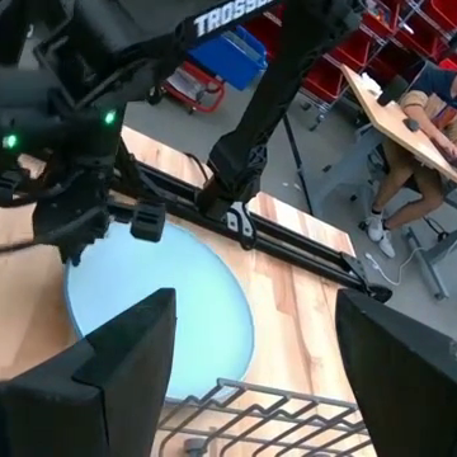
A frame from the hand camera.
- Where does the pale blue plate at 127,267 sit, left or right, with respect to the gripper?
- Left.
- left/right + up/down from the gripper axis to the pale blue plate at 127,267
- Left by 12.6 cm and down by 17.2 cm.
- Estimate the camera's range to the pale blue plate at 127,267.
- 52.1 cm.
